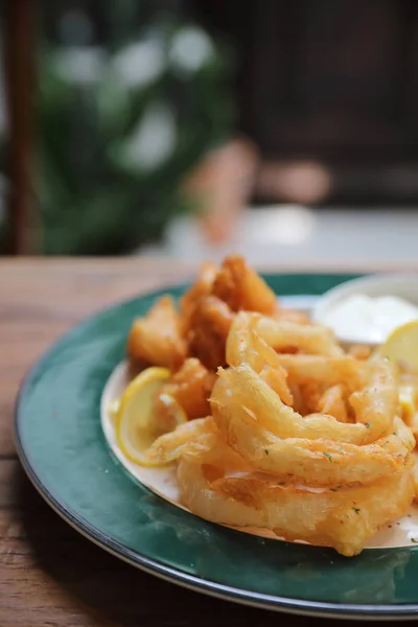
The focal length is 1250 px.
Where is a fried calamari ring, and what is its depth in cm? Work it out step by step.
Pixel: (295, 506)
Endpoints: (182, 493), (401, 514)
Size in the image = sqrt((401 - 182)**2 + (514 - 493)**2) = 220 px
Actual size ~ 8.9 cm
Depth = focal length * actual size / size in the image = 1250 * 8.9 / 220 = 50.6 cm
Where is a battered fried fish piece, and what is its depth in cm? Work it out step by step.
Pixel: (196, 294)
Endpoints: (182, 332), (211, 262)
Size in the image = sqrt((211 - 182)**2 + (332 - 262)**2) = 76 px
Actual size ~ 4.1 cm
Depth = focal length * actual size / size in the image = 1250 * 4.1 / 76 = 67.4 cm
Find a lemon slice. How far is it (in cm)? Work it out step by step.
Pixel: (145, 415)
Endpoints: (133, 461), (158, 368)
Size in the image = sqrt((158 - 133)**2 + (461 - 368)**2) = 96 px
Actual size ~ 4.6 cm
Depth = focal length * actual size / size in the image = 1250 * 4.6 / 96 = 59.9 cm
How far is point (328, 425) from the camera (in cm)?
51.7
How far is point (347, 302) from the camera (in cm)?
71.1
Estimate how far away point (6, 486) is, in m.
0.566
